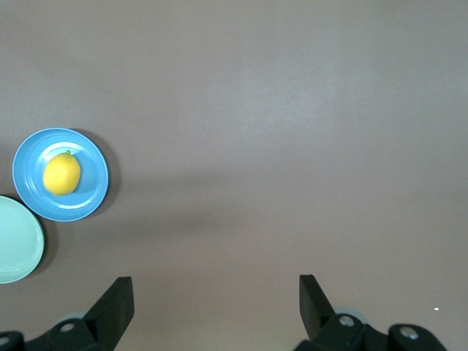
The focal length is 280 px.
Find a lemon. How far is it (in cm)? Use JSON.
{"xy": [61, 177], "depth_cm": 54.5}
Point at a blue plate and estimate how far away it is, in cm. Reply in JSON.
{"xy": [47, 142], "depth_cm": 58.6}
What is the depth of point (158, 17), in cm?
56.2
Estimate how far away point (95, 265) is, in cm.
63.8
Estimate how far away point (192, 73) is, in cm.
57.8
